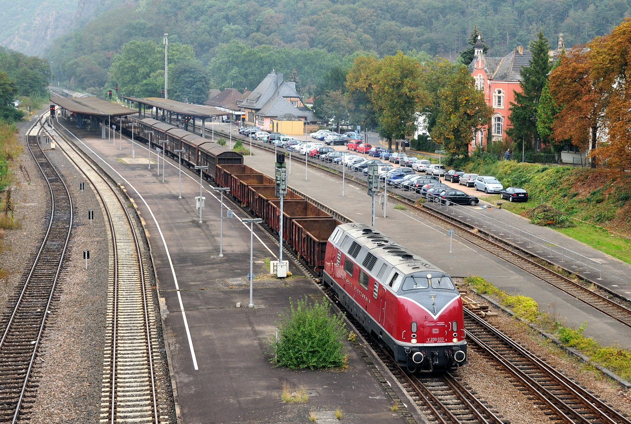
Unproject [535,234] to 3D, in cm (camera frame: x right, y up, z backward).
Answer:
(1512, -155, -4656)

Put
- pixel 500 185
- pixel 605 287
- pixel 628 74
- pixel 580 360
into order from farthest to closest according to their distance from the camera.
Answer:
pixel 500 185 → pixel 628 74 → pixel 605 287 → pixel 580 360

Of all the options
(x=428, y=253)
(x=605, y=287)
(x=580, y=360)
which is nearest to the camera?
(x=580, y=360)

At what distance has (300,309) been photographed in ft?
78.1

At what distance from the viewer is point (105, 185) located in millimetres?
64125

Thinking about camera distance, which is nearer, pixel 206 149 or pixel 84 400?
pixel 84 400

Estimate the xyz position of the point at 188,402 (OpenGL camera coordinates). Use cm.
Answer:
(-373, -557, -1981)

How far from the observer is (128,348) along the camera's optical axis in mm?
25094

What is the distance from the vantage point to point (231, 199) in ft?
188

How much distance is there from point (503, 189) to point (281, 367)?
45038 mm

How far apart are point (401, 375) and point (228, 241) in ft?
71.4

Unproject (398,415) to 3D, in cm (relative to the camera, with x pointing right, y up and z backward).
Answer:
(237, -585, -1939)

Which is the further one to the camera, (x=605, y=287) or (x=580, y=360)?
(x=605, y=287)

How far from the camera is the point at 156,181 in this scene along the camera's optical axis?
218 feet

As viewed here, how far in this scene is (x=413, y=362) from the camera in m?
21.8

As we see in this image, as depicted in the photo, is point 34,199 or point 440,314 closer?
point 440,314

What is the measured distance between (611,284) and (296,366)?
20148 mm

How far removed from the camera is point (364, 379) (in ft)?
71.8

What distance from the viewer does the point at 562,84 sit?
188 ft

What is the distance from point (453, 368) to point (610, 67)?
35382mm

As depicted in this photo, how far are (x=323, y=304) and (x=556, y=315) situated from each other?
33.6ft

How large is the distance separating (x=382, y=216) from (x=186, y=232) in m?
15.3

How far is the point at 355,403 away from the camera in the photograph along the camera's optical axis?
65.7ft
